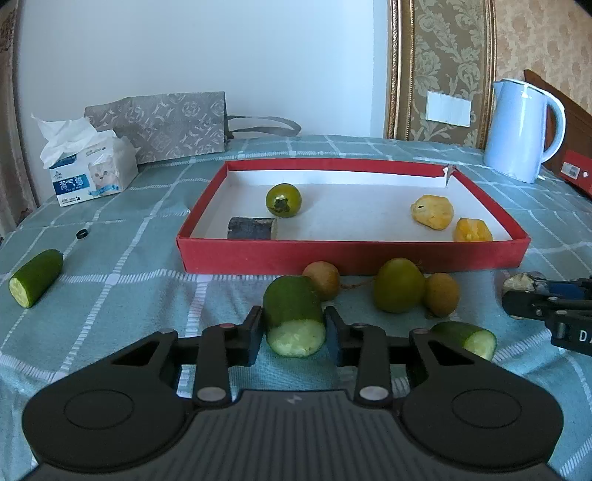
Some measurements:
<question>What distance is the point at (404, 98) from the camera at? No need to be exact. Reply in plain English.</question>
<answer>The depth of the point at (404, 98) is 65 centimetres.</answer>
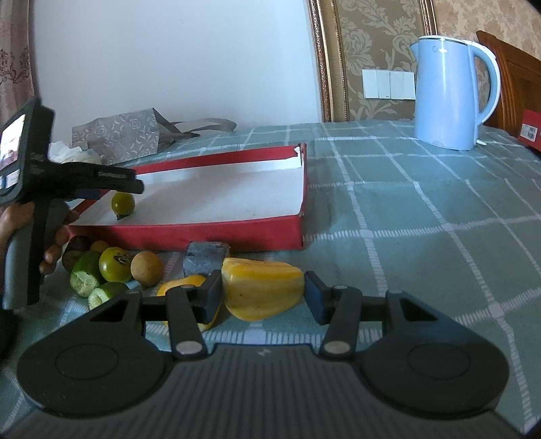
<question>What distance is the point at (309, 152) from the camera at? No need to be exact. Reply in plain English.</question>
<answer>The depth of the point at (309, 152) is 43 centimetres.</answer>
